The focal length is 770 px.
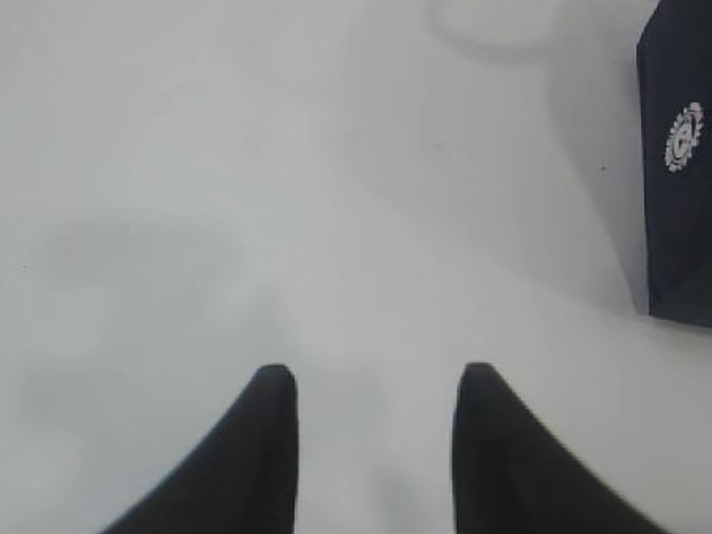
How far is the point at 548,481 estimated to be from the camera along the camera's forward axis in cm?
8.5

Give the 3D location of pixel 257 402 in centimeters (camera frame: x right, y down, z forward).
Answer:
(-1.3, 1.8, 10.3)

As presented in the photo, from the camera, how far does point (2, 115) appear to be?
0.507 m

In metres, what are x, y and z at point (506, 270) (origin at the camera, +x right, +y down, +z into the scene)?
(0.081, 0.002, 0.418)

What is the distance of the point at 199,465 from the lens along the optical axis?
8.9 cm

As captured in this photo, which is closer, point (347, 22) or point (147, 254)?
point (147, 254)

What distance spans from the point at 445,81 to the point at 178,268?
211 mm

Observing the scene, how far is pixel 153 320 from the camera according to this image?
414 millimetres

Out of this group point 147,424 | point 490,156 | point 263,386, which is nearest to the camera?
point 263,386

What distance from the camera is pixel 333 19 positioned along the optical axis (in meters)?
0.542

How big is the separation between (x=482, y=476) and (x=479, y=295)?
12.53 inches

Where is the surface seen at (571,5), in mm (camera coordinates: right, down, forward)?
(151, -184, 535)

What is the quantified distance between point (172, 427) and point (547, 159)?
10.18 inches

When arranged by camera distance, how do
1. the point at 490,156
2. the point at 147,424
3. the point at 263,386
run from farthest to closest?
the point at 490,156, the point at 147,424, the point at 263,386

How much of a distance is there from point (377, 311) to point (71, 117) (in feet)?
0.816

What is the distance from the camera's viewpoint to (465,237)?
0.432 m

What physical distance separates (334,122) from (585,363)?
21.3 centimetres

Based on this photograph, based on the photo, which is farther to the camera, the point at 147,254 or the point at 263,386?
the point at 147,254

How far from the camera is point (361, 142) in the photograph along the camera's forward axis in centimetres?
47.6

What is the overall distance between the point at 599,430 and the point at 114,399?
23.4 cm

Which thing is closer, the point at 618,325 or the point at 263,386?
the point at 263,386

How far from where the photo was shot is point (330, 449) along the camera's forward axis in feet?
1.214

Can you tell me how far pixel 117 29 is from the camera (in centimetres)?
55.0
